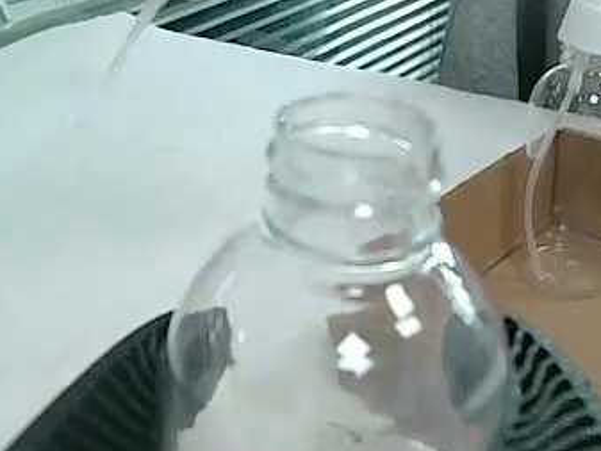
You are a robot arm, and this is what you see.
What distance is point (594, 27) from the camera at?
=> roughly 29.6cm
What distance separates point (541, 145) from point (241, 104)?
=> roughly 25.2cm
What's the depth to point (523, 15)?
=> roughly 60.2cm
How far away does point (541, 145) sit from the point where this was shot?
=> roughly 34.5cm
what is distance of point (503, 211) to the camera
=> roughly 38.0cm
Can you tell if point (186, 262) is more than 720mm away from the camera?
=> no
